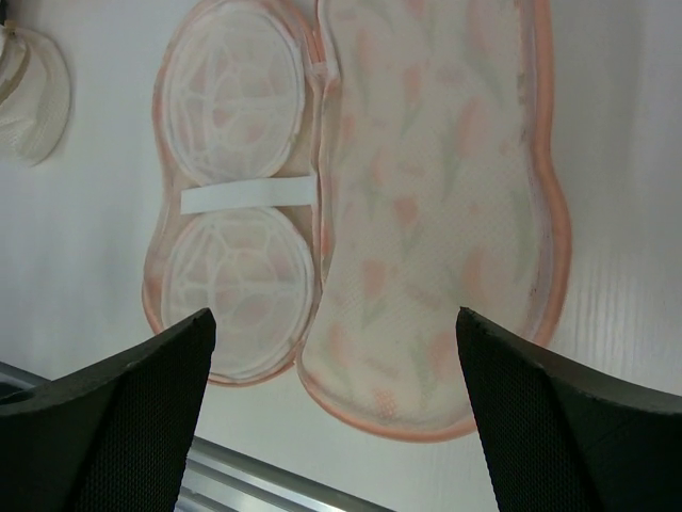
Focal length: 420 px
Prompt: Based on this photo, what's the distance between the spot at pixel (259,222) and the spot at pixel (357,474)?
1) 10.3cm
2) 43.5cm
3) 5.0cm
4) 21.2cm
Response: 4)

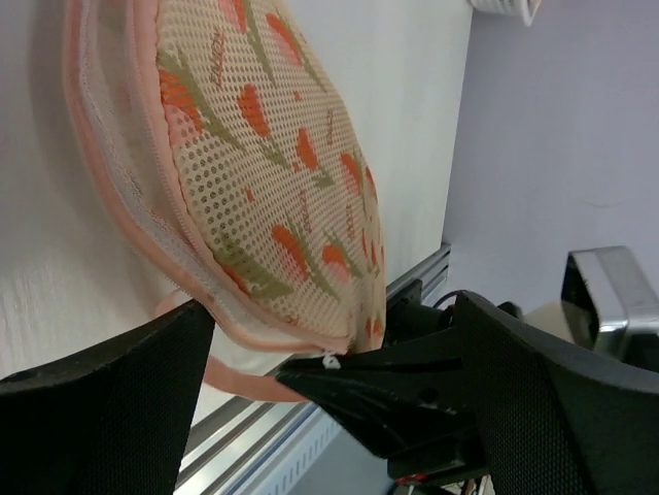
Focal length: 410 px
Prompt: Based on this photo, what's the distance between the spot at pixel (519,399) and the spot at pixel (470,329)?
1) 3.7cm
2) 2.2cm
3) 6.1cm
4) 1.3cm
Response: 1)

